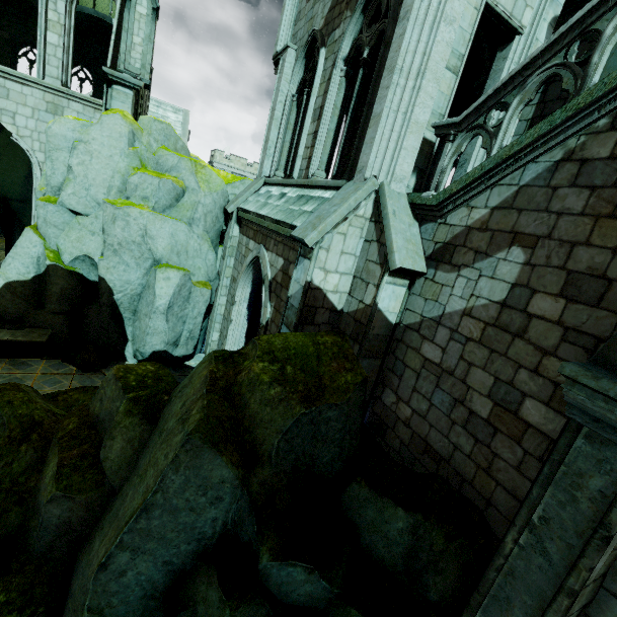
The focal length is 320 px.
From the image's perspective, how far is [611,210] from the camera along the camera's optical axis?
3.76m

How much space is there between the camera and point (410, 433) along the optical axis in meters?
5.93

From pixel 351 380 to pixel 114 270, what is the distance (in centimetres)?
941

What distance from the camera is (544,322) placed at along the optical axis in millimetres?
4230

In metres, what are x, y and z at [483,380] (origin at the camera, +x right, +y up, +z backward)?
(2.61, -1.08, -4.85)

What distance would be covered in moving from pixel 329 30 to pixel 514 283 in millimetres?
8948

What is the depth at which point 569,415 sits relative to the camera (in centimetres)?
254

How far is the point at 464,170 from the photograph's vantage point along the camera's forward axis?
738cm

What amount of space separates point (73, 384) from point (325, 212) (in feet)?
30.9

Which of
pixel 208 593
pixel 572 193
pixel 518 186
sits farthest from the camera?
pixel 518 186

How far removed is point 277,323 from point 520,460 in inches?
220

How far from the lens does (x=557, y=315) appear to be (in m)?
4.11

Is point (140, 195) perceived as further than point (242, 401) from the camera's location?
Yes

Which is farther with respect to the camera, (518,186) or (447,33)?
(447,33)

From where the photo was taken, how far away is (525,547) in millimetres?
2777

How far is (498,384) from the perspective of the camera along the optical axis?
4648mm

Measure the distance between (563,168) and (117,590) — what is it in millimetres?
7717

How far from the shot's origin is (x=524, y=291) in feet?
14.7

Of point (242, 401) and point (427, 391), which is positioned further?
point (427, 391)

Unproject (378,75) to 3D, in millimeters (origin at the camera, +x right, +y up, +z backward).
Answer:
(1442, 4812, -6716)

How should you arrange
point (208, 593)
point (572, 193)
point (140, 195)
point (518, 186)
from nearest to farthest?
point (208, 593)
point (572, 193)
point (518, 186)
point (140, 195)

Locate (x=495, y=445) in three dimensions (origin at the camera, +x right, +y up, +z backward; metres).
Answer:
(2.65, -1.94, -4.60)

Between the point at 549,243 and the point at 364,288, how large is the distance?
3.02 m
